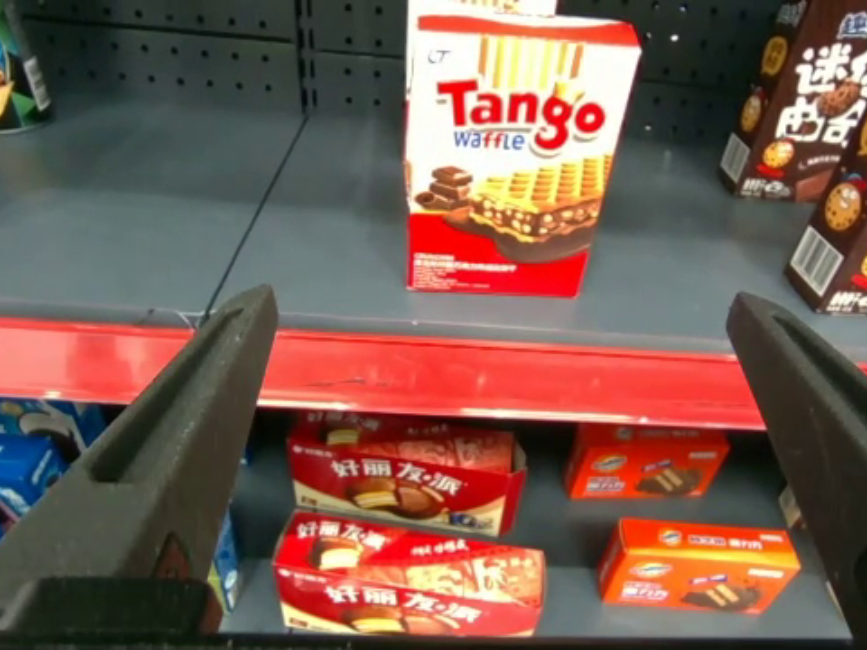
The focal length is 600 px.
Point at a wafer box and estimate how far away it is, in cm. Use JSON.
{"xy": [521, 154], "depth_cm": 27.6}
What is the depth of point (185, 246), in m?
0.340
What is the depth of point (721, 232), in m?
0.414
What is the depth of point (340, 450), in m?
0.594
